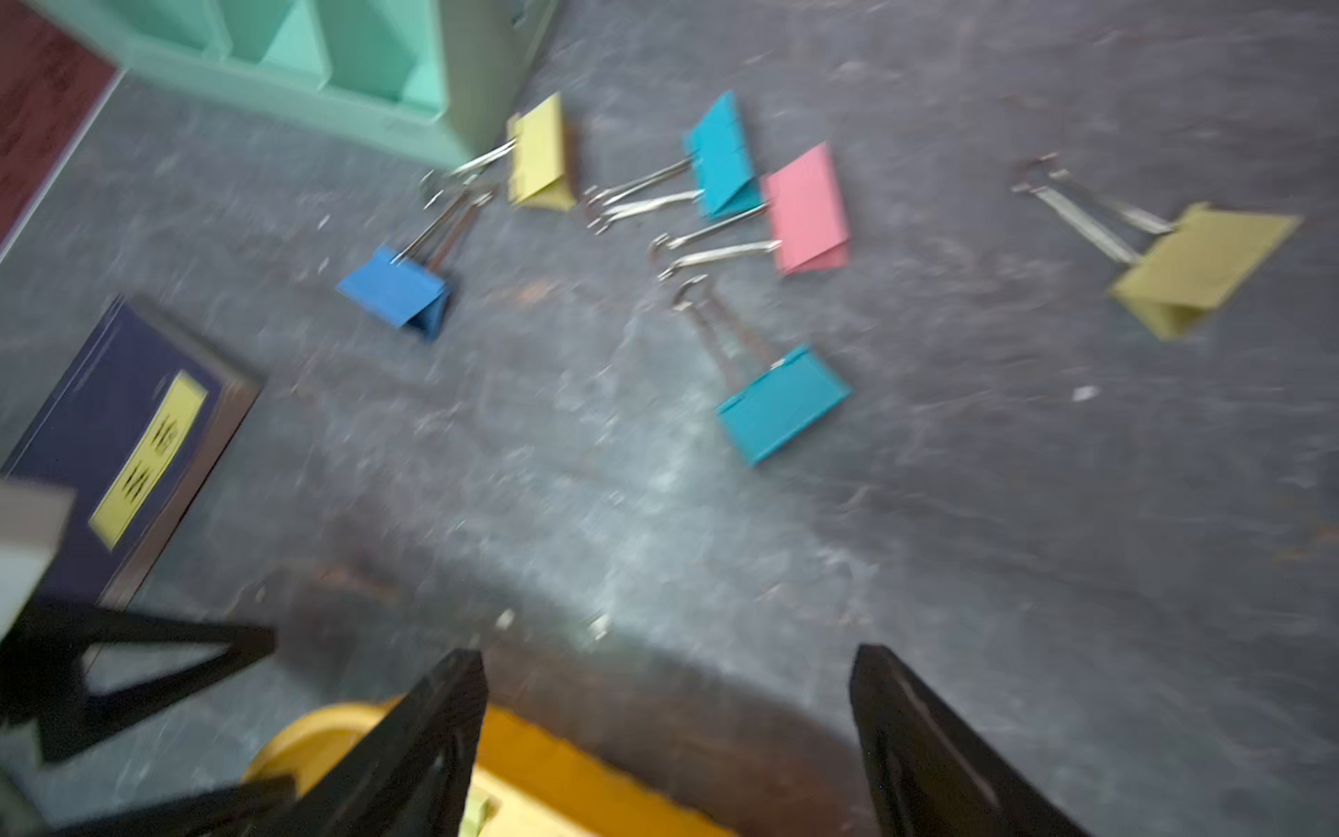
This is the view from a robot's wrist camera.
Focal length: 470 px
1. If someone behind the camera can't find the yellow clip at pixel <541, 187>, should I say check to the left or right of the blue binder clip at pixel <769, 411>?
left
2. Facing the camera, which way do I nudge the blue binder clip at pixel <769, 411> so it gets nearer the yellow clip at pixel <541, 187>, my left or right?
right
